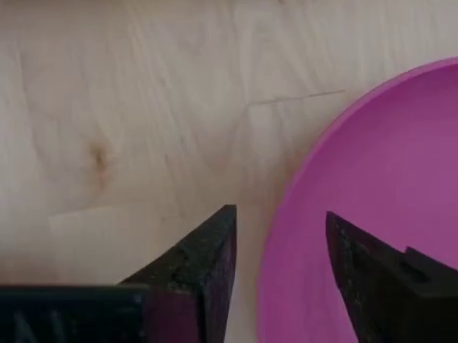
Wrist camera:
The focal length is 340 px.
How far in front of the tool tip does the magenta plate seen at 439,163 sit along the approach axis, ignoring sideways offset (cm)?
About 4.8 cm along the axis.
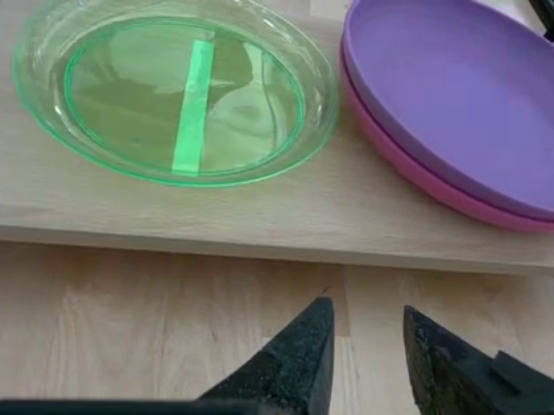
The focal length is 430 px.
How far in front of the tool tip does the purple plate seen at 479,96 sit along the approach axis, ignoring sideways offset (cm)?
About 20.2 cm along the axis.
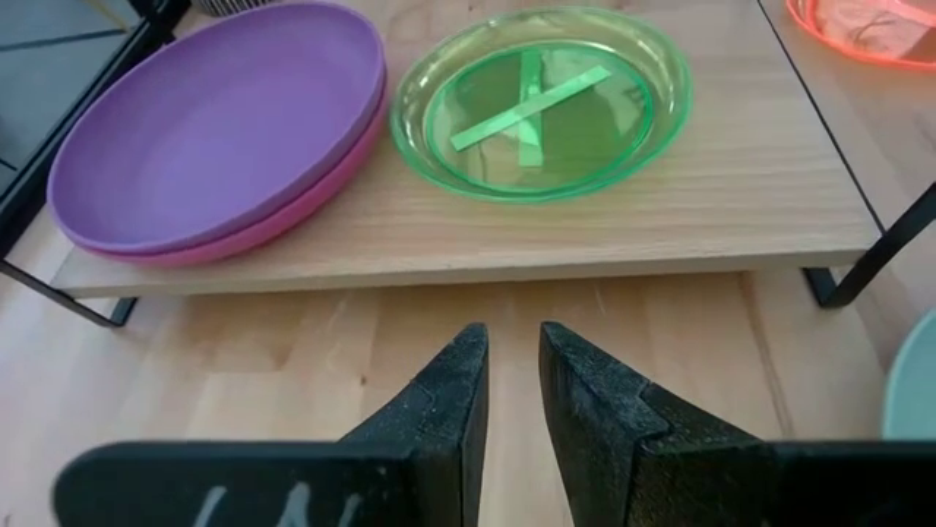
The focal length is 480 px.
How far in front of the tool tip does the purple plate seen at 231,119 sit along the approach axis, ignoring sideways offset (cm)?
About 21.6 cm along the axis.
